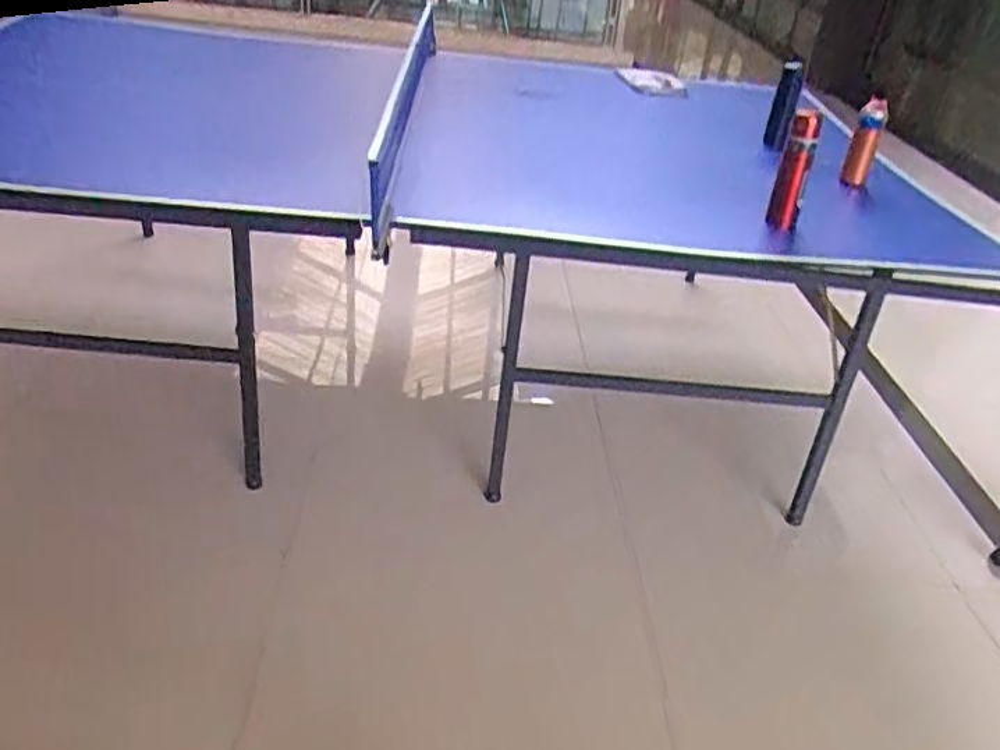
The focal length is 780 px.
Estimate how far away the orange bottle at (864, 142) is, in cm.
152.8
